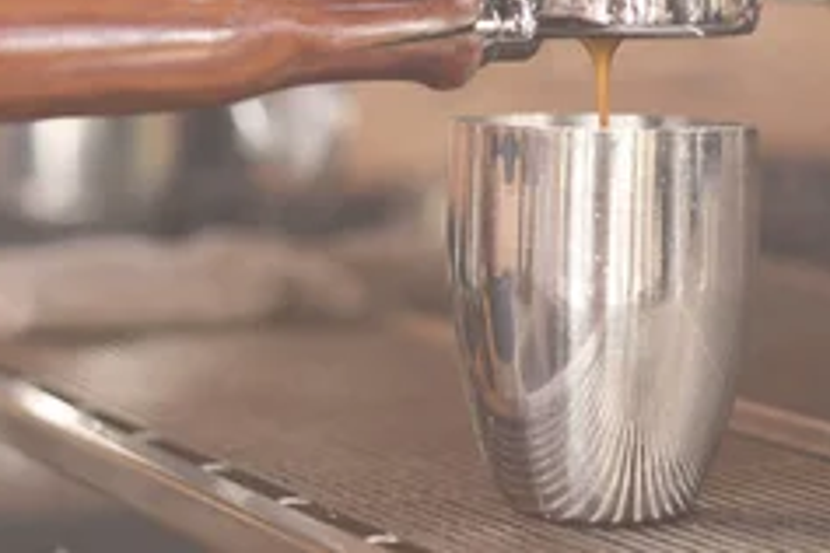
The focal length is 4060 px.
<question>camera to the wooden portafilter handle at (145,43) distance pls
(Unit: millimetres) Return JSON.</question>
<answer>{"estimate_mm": 891}</answer>
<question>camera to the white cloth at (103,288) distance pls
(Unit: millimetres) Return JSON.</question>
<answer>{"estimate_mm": 1340}</answer>
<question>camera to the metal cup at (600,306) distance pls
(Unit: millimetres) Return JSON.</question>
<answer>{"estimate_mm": 920}</answer>
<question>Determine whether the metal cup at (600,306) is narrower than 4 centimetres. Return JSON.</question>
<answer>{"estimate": false}</answer>
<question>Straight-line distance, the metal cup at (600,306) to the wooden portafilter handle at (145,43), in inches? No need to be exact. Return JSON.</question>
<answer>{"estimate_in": 5}</answer>
